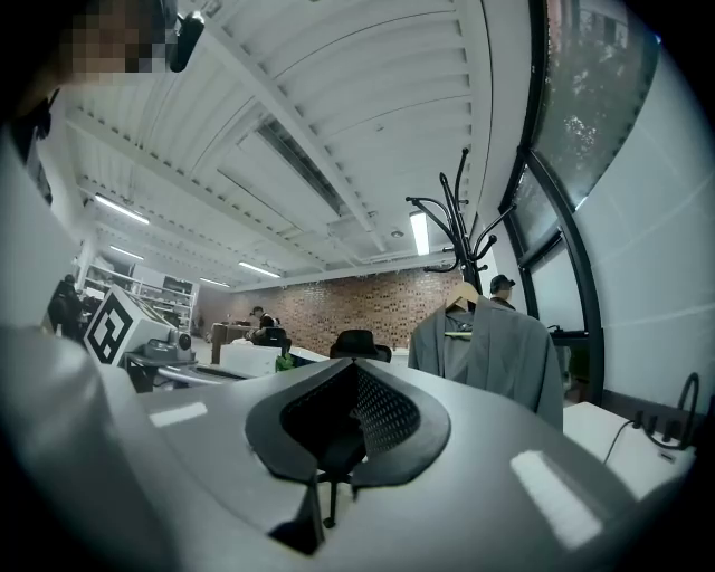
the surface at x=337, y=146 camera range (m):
1.5
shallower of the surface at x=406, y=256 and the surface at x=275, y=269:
surface at x=406, y=256
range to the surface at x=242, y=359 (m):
1.1
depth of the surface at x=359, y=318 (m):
3.7
